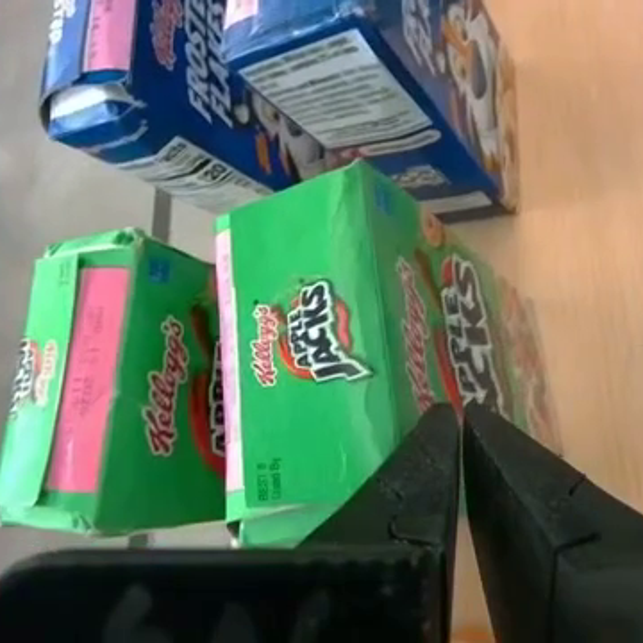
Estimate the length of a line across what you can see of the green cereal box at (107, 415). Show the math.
Physical size ≈ 7.4 cm
Edge pixels: (107, 233), (107, 534)
Size in pixels = 534 - 233 = 301 px
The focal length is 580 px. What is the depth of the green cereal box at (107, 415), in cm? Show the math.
Distance from the camera = focal length × physical size / size in pixels = 580 × 7.4 / 301 = 14.3 cm
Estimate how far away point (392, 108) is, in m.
0.16
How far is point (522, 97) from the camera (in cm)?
24.0
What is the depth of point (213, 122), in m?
0.19
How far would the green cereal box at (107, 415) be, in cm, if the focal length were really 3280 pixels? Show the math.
Distance from the camera = focal length × physical size / size in pixels = 3280 × 7.4 / 301 = 80.6 cm
